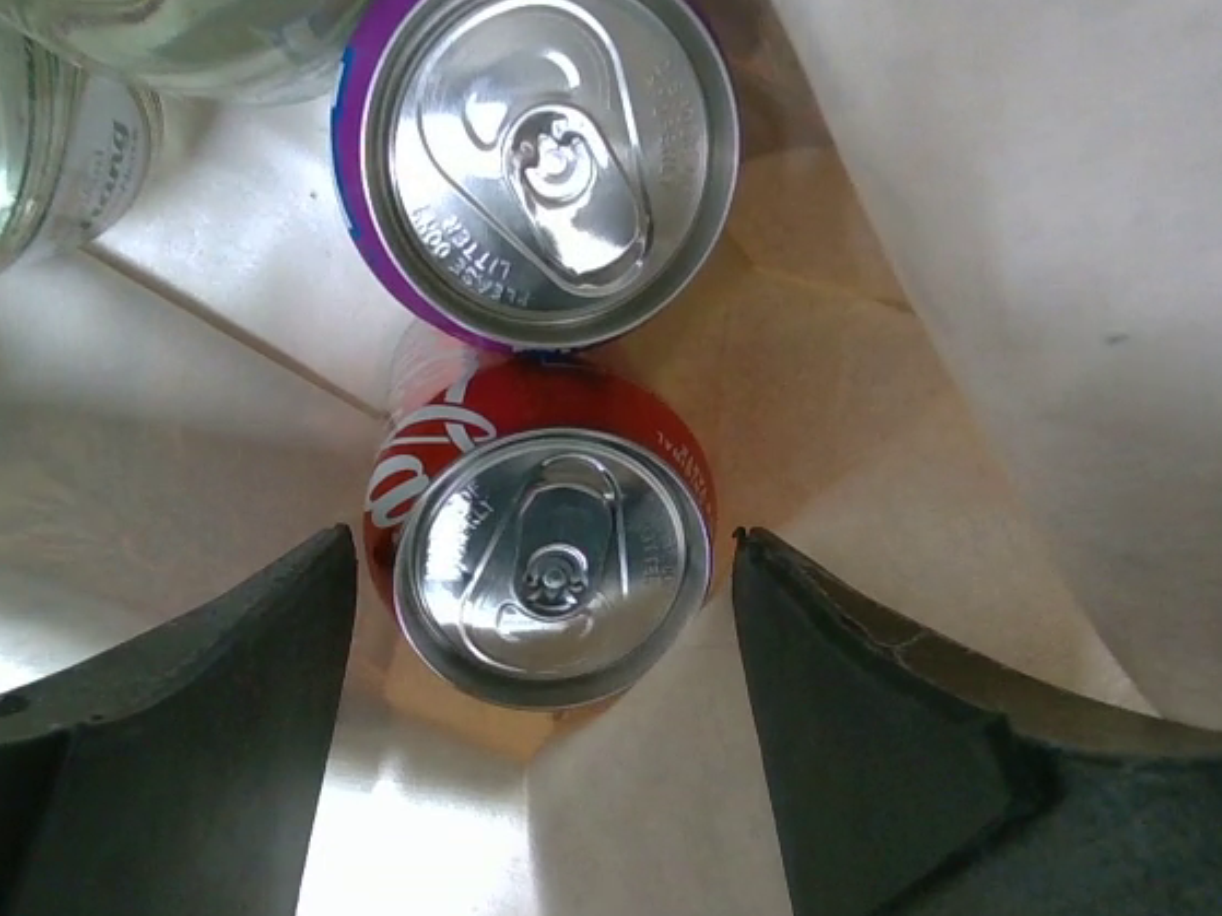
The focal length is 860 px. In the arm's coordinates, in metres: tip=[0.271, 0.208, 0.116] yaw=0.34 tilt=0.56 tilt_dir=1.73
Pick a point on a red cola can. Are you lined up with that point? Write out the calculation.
Red cola can: at (541, 503)
Where the gripper would land: (542, 558)
Error right in the picture ≈ -0.001 m
Error up in the picture ≈ 0.013 m
Picture right, in the arm's axes = (cos(yaw), sin(yaw)) = (cos(0.34), sin(0.34)) = (0.943, 0.333)
Picture up, in the arm's axes = (-sin(yaw), cos(yaw)) = (-0.333, 0.943)
Move = error right × picture right + error up × picture up = -0.001 × (0.943, 0.333) + 0.013 × (-0.333, 0.943) = (-0.005, 0.012) m
Goal = tip + move = (0.271, 0.208) + (-0.005, 0.012) = (0.266, 0.220) m
Length of the move = √((-0.005)² + 0.012²) = 0.013 m
Lined up (within 0.02 m)? 0.013 < 0.02, so yes
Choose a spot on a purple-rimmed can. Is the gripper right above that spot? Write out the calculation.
Purple-rimmed can: at (536, 110)
Where the gripper would land: (542, 558)
Error right in the picture ≈ -0.001 m
Error up in the picture ≈ 0.072 m
Picture right, in the arm's axes = (cos(yaw), sin(yaw)) = (cos(0.34), sin(0.34)) = (0.943, 0.333)
Picture up, in the arm's axes = (-sin(yaw), cos(yaw)) = (-0.333, 0.943)
Move = error right × picture right + error up × picture up = -0.001 × (0.943, 0.333) + 0.072 × (-0.333, 0.943) = (-0.025, 0.068) m
Goal = tip + move = (0.271, 0.208) + (-0.025, 0.068) = (0.246, 0.276) m
Length of the move = √((-0.025)² + 0.068²) = 0.072 m
Lined up (within 0.02 m)? 0.072 ≥ 0.02, so no
